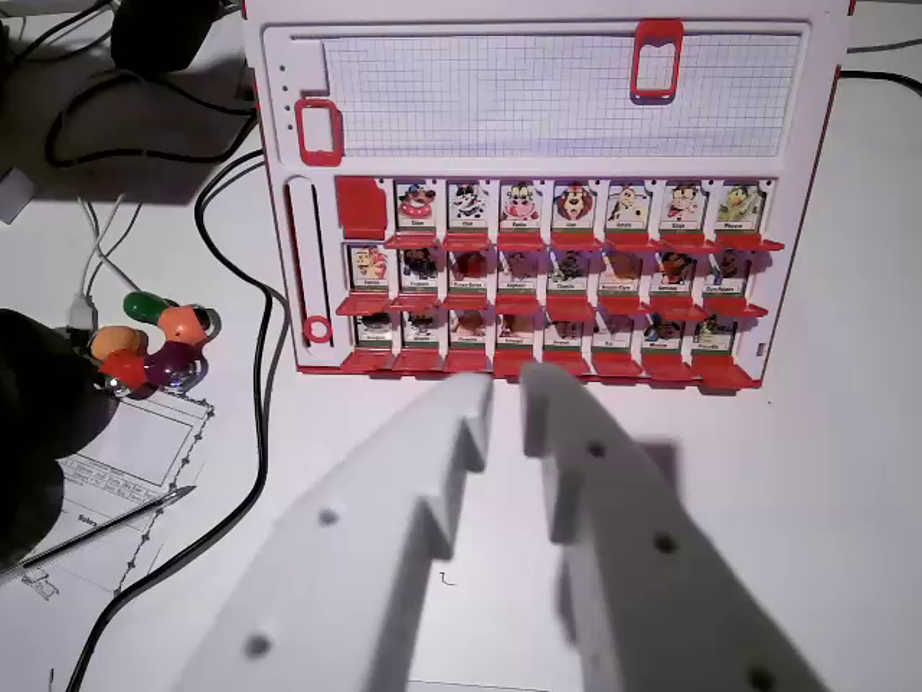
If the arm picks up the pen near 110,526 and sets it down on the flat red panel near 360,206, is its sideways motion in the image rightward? yes
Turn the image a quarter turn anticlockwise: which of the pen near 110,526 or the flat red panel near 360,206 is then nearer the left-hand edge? the flat red panel
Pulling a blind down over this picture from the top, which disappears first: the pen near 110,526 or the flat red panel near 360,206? the flat red panel
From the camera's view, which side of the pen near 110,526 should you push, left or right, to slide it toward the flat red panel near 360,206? left
